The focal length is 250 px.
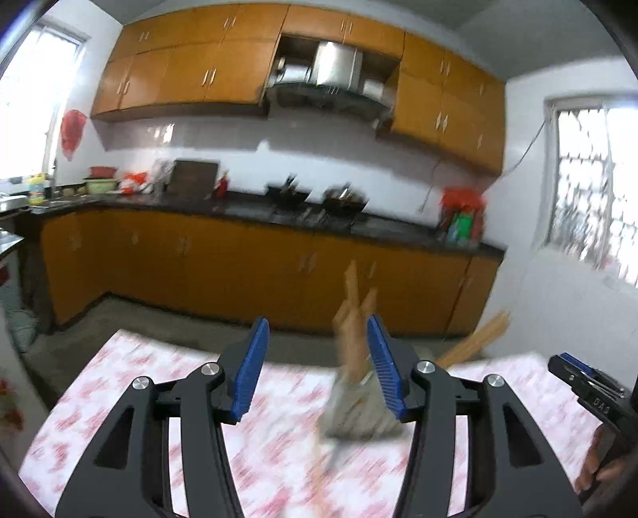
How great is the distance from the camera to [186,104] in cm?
130.2

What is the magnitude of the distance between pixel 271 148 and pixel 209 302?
1228 millimetres

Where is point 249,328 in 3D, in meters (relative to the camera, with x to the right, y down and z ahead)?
(-0.462, 0.464, 1.564)

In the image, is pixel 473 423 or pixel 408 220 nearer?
pixel 473 423

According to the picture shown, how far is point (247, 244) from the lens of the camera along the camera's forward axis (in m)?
1.388

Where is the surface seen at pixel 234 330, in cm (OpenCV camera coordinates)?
(-55.0, 47.4, 151.0)

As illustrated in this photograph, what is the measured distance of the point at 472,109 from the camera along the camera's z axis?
1.432 m

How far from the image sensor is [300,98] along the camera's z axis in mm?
1459

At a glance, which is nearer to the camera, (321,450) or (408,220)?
(321,450)

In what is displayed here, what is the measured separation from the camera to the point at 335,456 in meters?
0.269

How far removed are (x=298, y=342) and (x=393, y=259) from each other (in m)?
0.809

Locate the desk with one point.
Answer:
(99, 405)

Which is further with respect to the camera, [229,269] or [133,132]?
[133,132]

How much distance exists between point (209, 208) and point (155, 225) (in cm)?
38.0

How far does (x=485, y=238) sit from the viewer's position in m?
1.839

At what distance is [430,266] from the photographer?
5.094ft

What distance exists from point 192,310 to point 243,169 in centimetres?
112.8

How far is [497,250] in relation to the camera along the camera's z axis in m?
1.643
